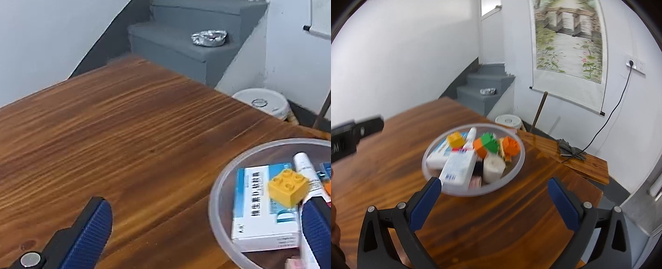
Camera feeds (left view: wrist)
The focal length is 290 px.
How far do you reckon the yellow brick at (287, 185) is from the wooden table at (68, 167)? ~337 millimetres
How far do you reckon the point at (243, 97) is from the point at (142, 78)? ~896 millimetres
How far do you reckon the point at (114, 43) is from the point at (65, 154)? ~1721 millimetres
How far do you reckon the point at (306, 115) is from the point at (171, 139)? ~1196 millimetres
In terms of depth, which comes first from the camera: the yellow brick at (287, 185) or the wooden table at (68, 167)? the yellow brick
